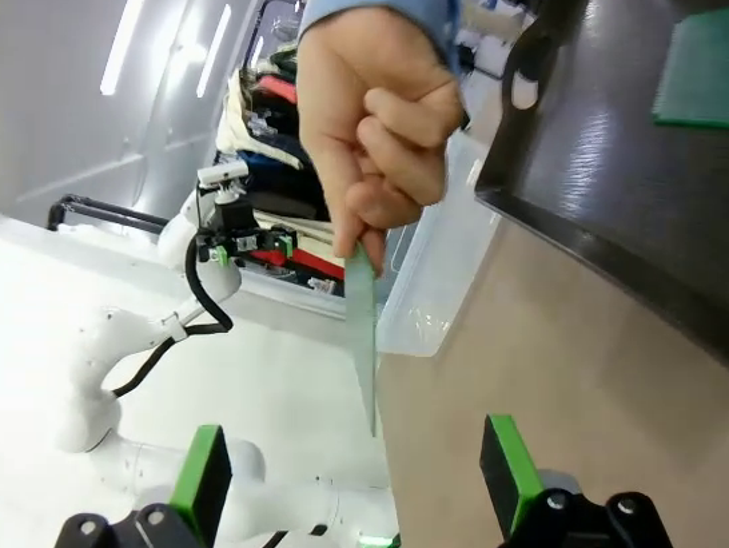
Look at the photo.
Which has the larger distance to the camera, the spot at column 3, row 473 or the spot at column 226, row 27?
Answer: The spot at column 226, row 27.
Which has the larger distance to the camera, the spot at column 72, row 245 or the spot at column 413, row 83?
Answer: The spot at column 72, row 245.
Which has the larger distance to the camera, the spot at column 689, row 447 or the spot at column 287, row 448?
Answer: The spot at column 287, row 448.
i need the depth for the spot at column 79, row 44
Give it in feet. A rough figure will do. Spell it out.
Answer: Seven feet.
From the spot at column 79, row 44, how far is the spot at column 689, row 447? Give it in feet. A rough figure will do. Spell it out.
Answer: Ten feet.
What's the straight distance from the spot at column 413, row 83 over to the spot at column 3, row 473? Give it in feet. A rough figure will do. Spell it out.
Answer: Ten feet.
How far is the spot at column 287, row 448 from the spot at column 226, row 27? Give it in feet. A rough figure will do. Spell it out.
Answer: Sixteen feet.
